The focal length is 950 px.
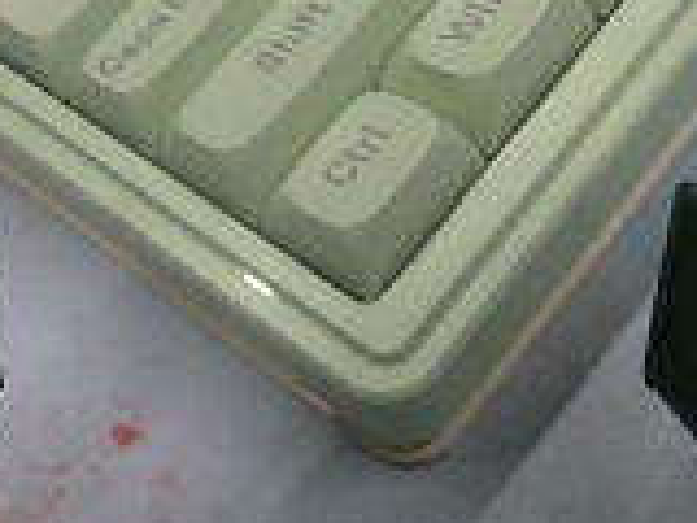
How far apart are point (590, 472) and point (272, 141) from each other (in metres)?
0.056

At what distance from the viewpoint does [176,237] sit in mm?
120

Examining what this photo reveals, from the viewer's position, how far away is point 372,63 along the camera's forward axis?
121mm

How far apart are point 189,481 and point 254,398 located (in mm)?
15

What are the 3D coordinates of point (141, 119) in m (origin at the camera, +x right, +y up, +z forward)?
(-0.028, 0.019, 0.124)

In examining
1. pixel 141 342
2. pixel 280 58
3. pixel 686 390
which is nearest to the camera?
pixel 686 390

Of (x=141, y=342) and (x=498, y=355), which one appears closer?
(x=498, y=355)

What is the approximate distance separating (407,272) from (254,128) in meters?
0.025

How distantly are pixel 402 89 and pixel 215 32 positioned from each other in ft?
0.088

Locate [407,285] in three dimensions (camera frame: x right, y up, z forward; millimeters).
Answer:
(6, -3, 110)

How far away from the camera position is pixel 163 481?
0.129m

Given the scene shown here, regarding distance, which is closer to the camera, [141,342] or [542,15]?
[542,15]

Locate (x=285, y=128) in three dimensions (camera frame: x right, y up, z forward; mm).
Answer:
(-8, 16, 116)

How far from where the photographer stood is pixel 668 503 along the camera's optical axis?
0.370 feet

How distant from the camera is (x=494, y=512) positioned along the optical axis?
0.117m

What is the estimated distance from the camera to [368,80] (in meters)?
0.121

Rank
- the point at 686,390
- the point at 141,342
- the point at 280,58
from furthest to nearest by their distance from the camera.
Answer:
the point at 141,342, the point at 280,58, the point at 686,390

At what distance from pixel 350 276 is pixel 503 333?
0.066ft

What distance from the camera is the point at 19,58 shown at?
13.6 centimetres

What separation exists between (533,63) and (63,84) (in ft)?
0.214

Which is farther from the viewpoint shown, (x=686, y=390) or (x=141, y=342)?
(x=141, y=342)

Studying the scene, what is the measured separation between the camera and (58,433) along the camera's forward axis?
13.7cm

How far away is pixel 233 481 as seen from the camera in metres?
0.127
